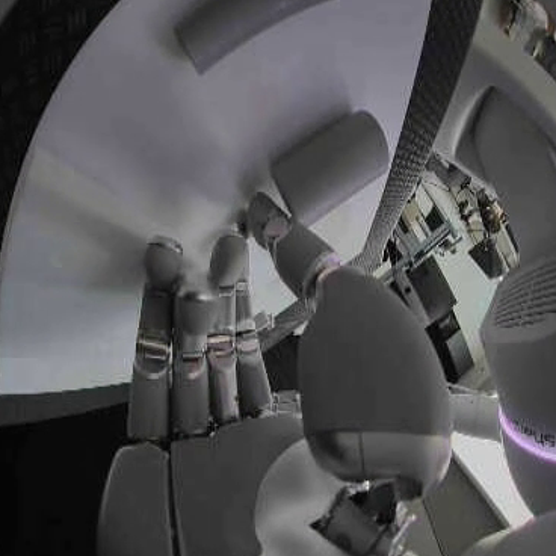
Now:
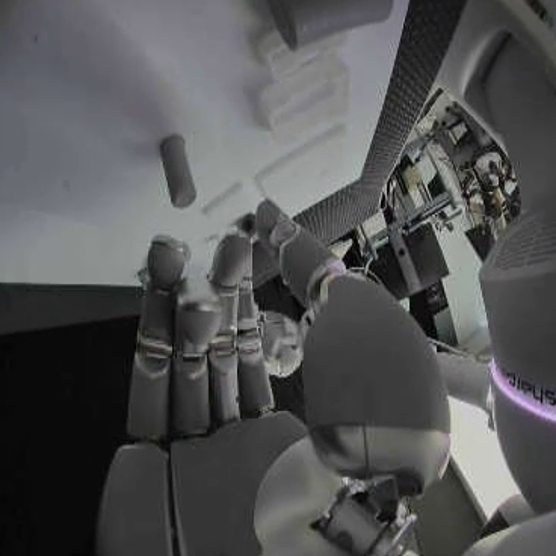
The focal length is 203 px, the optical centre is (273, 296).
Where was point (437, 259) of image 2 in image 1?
[443, 289]
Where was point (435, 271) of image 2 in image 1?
[443, 301]
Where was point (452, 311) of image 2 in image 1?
[464, 331]
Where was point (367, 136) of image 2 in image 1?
[370, 213]
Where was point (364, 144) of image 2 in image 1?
[367, 220]
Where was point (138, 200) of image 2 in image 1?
[134, 332]
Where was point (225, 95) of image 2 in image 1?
[213, 230]
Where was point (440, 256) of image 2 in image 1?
[446, 285]
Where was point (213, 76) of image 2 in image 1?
[196, 216]
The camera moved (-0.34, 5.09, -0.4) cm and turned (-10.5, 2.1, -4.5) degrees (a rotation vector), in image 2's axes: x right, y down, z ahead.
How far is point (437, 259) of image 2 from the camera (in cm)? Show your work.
In image 1: (443, 289)
Lens distortion: too large to triangulate
Depth by eye ≈ 99.3 cm
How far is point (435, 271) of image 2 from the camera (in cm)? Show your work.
In image 1: (443, 301)
Lens distortion: too large to triangulate
Depth by eye ≈ 99.8 cm
